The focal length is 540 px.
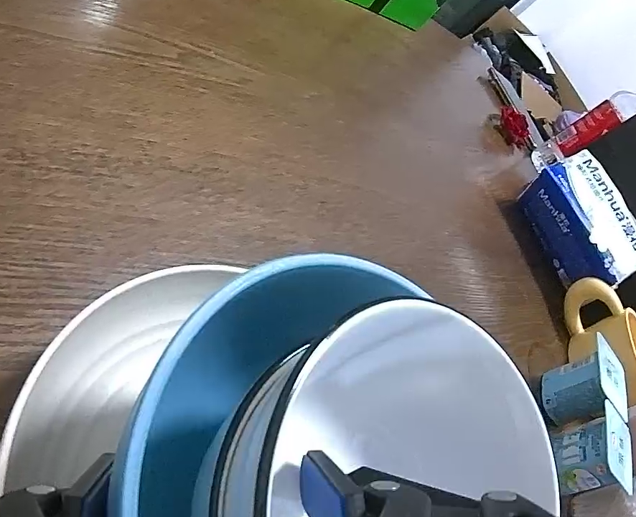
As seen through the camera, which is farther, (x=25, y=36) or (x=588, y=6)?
(x=588, y=6)

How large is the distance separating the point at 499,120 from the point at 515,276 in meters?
0.33

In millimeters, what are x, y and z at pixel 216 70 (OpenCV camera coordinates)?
(-66, -134, 357)

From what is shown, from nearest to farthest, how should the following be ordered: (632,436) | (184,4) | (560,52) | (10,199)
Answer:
(10,199), (184,4), (632,436), (560,52)

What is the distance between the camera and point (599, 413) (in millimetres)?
399

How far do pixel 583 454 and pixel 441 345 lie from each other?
0.30m

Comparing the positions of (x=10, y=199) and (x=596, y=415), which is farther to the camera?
(x=596, y=415)

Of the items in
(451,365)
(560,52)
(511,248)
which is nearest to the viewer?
(451,365)

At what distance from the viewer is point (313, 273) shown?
160 mm

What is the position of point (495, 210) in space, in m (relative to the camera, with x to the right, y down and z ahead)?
(0.192, -0.055, 0.558)

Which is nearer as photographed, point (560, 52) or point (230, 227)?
point (230, 227)

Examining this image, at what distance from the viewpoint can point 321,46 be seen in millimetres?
482

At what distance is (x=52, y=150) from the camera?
238mm

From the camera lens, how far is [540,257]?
594 mm

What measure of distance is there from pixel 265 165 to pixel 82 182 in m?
0.13

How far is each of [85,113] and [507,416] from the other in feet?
0.81

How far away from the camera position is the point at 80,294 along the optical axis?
8.38 inches

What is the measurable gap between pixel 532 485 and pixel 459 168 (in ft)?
1.40

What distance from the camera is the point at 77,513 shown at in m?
0.09

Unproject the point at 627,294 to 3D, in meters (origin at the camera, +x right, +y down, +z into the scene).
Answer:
(0.386, 0.029, 0.585)

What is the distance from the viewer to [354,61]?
514 mm

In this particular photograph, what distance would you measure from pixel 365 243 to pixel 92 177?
18.7 cm

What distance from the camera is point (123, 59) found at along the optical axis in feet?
0.99
